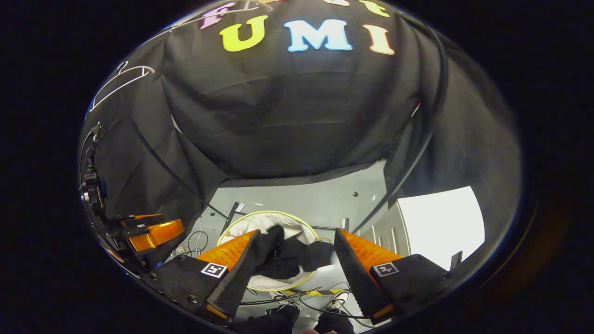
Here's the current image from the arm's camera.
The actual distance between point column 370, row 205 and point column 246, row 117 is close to 1.02 metres.
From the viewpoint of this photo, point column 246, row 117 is 0.76 metres away.
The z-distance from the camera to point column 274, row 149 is 0.96 metres.
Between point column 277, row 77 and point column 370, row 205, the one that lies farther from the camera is point column 370, row 205.
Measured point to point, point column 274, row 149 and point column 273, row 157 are 0.07 metres apart.
